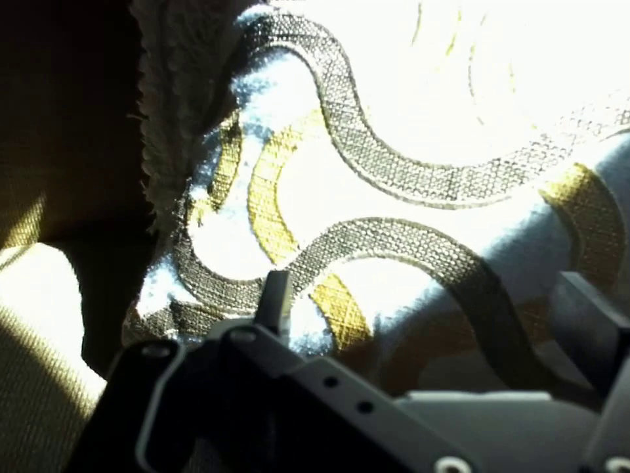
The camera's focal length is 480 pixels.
The distance between the lens and pixel (37,205) is 50 centimetres.
Depth-wise, pixel (39,102) exceeds pixel (469,247) by 25 centimetres.
Straight-line distance, pixel (39,102) to pixel (37,205): 10 centimetres.
The picture puts pixel (535,416) at a depth of 9 centimetres.
